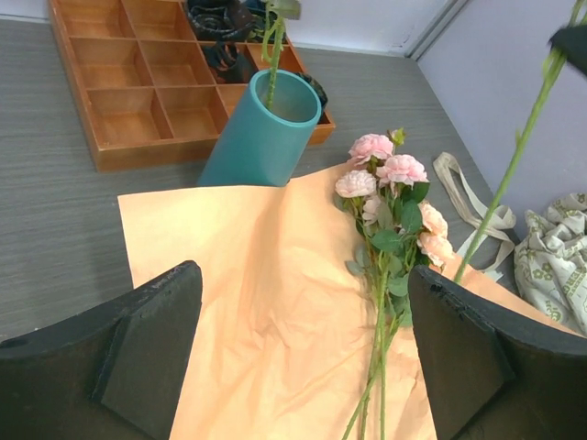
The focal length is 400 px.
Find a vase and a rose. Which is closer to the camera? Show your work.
Vase: at (265, 137), depth ≈ 35.8 cm
Rose: at (373, 146), depth ≈ 60.3 cm
Depths: 35.8 < 60.3
Closer: vase
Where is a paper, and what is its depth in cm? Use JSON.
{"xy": [273, 385], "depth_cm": 44.8}
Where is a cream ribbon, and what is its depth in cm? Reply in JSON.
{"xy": [446, 164], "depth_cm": 77.6}
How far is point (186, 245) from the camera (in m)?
0.327
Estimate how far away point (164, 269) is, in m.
0.315
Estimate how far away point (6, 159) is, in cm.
43.3
